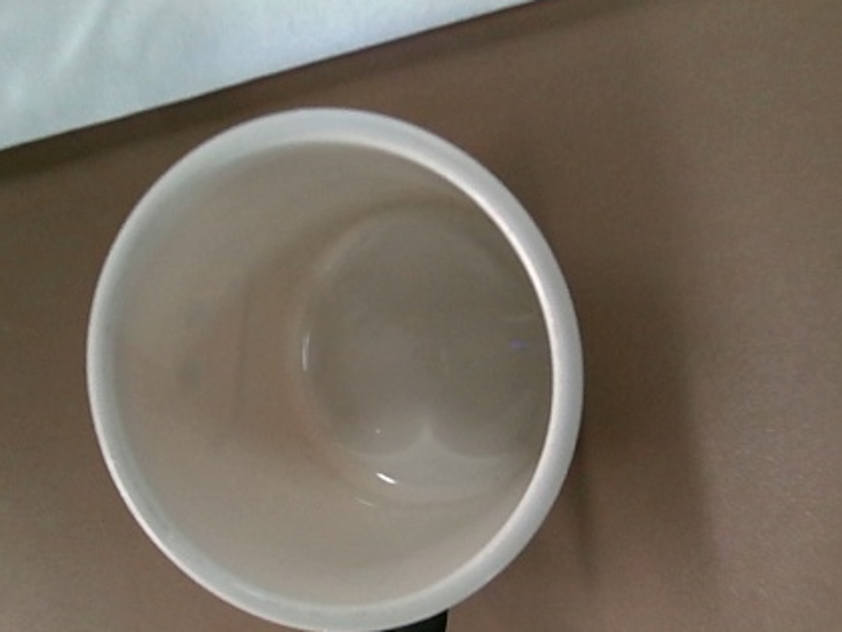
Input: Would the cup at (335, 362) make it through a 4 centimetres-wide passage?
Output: No.
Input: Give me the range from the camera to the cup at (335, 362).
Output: Roughly 23.2 centimetres.
